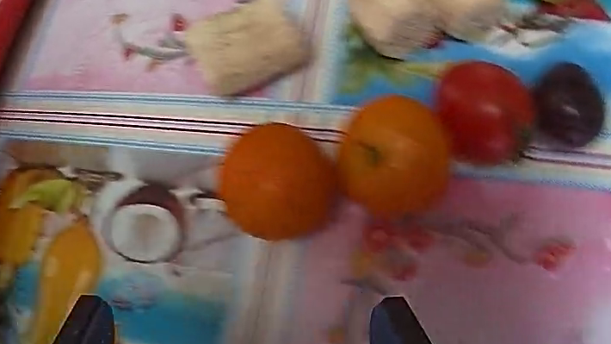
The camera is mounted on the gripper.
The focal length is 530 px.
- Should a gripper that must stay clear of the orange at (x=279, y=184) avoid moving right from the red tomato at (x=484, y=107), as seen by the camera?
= no
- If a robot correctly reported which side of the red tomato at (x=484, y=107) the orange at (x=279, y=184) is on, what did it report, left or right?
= left
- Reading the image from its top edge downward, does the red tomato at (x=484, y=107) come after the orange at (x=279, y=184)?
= no
